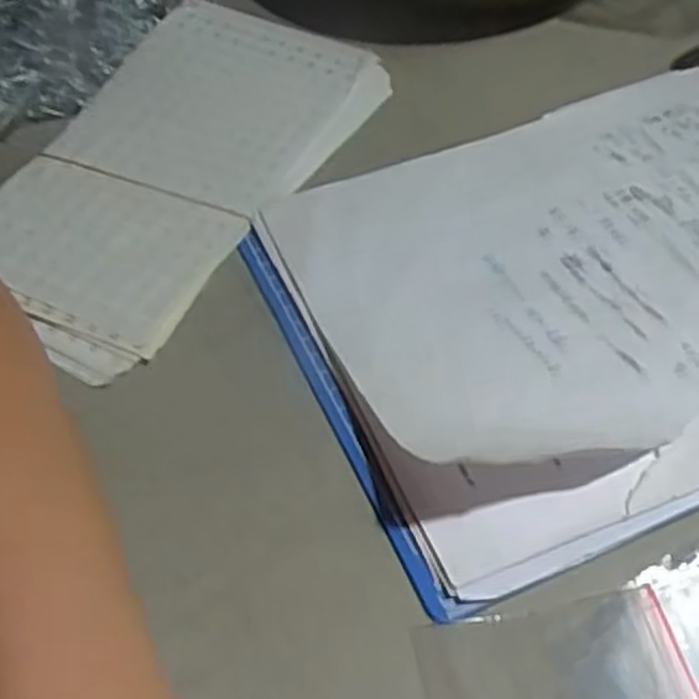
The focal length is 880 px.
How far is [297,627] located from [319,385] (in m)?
0.11

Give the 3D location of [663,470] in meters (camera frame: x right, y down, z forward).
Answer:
(0.118, 0.046, 0.330)

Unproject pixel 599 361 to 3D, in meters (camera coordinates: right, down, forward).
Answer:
(0.103, 0.005, 0.363)

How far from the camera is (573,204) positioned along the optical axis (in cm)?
42.9

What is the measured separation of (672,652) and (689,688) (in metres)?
0.01

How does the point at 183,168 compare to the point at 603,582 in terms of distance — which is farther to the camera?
the point at 183,168

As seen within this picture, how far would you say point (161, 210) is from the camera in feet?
1.42

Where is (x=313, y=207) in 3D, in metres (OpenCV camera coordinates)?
(-0.018, -0.071, 0.439)

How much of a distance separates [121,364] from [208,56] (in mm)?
241

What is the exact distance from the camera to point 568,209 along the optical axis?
0.43 m

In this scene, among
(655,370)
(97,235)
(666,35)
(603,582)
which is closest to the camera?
(603,582)

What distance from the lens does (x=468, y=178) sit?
44.8 centimetres

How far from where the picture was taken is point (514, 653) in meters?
0.30

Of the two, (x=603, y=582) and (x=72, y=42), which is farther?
(x=72, y=42)

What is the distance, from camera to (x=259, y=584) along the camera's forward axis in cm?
31.9

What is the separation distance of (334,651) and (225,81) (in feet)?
1.14

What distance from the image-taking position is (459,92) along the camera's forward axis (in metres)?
0.54

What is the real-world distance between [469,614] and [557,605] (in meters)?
0.03

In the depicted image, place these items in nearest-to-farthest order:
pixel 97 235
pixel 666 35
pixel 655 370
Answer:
pixel 655 370 → pixel 97 235 → pixel 666 35

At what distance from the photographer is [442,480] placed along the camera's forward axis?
32.9 cm

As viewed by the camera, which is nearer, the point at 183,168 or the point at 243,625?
the point at 243,625

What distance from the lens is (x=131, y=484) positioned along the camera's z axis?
0.34 meters

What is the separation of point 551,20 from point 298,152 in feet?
0.65
